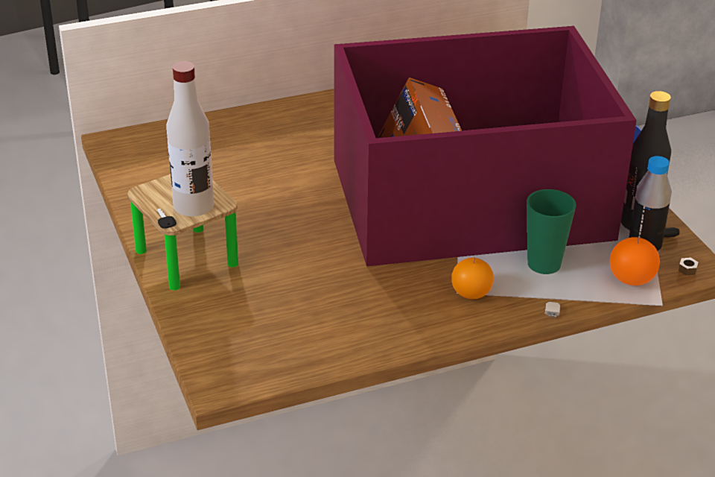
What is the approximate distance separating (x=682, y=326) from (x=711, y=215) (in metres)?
0.48

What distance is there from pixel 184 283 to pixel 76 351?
3.726 feet

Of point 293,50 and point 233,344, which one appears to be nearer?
point 233,344

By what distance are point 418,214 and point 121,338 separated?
86.4 centimetres

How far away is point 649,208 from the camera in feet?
6.61

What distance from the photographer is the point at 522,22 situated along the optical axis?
2556 mm

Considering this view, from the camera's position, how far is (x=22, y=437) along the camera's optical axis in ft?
9.35

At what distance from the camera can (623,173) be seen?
2.04 metres

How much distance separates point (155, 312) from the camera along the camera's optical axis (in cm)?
196.1

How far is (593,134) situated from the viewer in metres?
1.98

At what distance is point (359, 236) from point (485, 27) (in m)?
0.63

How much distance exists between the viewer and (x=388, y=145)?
1929mm

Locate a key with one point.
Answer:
(165,220)

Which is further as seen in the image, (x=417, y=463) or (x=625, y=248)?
(x=417, y=463)

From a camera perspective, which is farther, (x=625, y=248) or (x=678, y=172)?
(x=678, y=172)

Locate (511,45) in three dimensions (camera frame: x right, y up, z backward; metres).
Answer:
(0.251, 0.315, -2.204)

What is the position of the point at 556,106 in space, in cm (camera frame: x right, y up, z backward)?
(33.8, 22.4, -229.1)

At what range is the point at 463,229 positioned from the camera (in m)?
2.04
